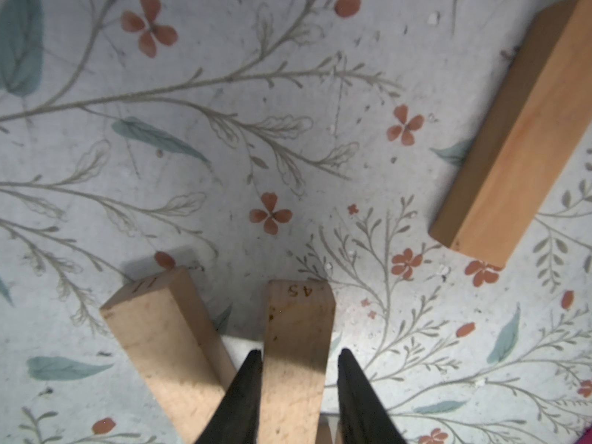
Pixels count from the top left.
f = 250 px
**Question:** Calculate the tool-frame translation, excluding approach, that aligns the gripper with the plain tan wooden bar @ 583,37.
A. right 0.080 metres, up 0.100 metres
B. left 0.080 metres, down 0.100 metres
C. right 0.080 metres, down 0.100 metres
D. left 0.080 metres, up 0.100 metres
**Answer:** A. right 0.080 metres, up 0.100 metres

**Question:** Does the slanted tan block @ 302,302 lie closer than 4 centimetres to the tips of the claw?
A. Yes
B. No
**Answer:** A. Yes

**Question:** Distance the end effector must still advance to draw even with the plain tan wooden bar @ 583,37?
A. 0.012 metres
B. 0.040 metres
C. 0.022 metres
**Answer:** C. 0.022 metres

